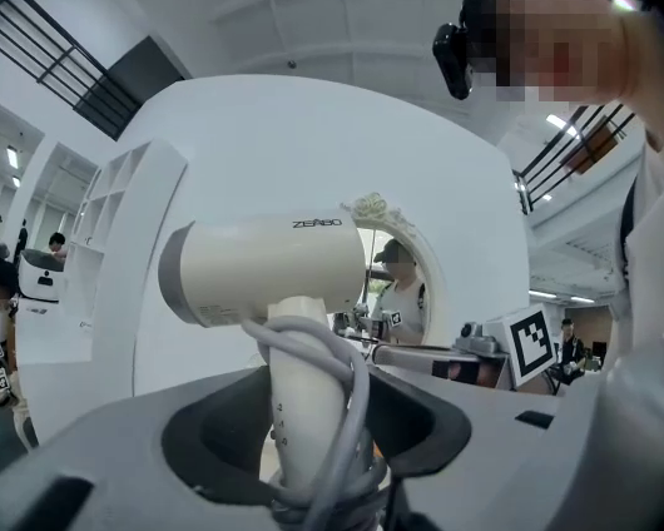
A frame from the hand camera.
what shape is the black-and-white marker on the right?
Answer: It's a square.
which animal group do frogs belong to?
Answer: Frogs are amphibians.
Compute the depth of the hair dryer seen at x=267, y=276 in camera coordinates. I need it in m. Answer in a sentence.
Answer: By my estimate, the hair dryer seen at x=267, y=276 is 0.096 m from the camera.
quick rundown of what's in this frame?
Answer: A hair dryer with its grey cord wrapped around the handle is held up close to the camera, between dark gripper jaws. Behind it is a white wall with a mirror in an ornate frame, plus white shelving on the left. A person stands close on the right with their face pixelated, and a few other people are further back in the bright indoor space.
